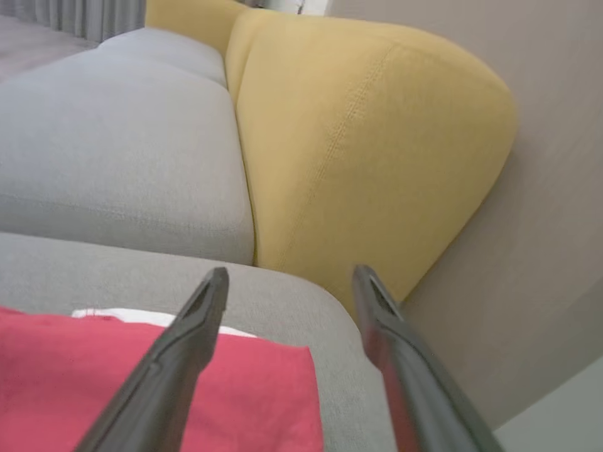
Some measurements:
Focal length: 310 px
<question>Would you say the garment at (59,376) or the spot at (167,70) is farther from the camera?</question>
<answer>I think the spot at (167,70).</answer>
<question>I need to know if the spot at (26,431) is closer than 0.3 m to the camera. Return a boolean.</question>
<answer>True</answer>
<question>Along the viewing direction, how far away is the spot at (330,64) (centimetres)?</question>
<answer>Its depth is about 45.6 cm.</answer>
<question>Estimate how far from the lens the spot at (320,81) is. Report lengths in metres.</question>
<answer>Roughly 0.464 m from the viewpoint.</answer>
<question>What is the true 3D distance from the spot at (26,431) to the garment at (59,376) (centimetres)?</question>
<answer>2.7 cm or so.</answer>
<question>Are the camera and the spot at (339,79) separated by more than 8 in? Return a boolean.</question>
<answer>True</answer>
